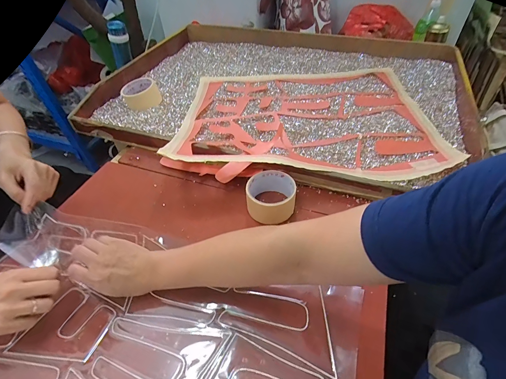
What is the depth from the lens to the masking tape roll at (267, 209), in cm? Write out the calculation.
Opposite edges: (270, 170), (270, 224)
True size parallel to the image plane ≈ 9.9 cm
Size in pixels = 224 - 170 = 54 px
Focal length ≈ 280 px
Depth = focal length × true size / size in pixels = 280 × 9.9 / 54 = 51.3 cm
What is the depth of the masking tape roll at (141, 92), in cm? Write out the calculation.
Opposite edges: (123, 100), (159, 88)
True size parallel to the image plane ≈ 10.0 cm
Size in pixels = √((159 - 123)² + (100 - 88)²) = 38 px
Depth = focal length × true size / size in pixels = 280 × 10.0 / 38 = 73.7 cm
